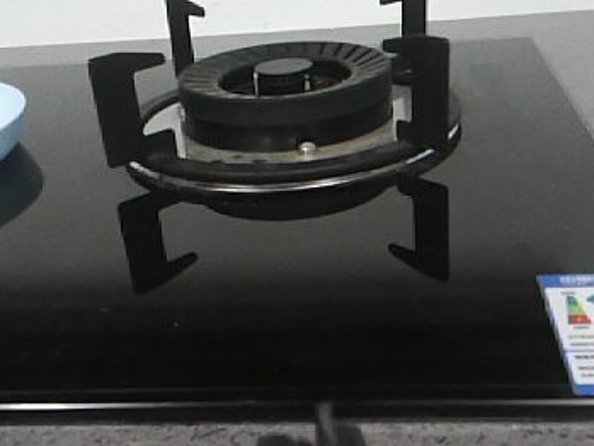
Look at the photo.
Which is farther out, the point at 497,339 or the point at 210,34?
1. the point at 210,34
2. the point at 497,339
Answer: 1
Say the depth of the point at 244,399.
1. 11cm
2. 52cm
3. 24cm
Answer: 3
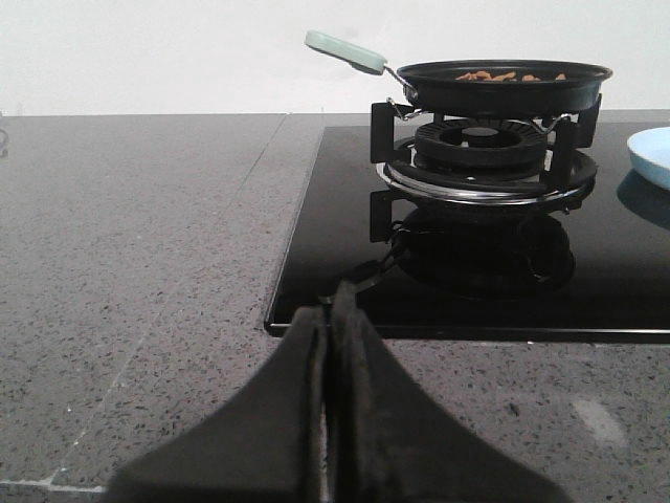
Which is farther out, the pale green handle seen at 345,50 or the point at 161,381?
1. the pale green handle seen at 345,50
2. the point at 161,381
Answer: 1
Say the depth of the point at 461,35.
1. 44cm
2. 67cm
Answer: 2
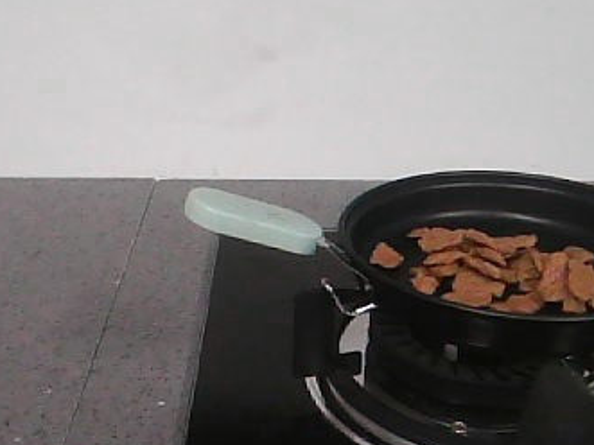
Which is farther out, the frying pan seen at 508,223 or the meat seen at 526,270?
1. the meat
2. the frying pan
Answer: 2
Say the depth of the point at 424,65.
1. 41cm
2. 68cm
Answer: 2
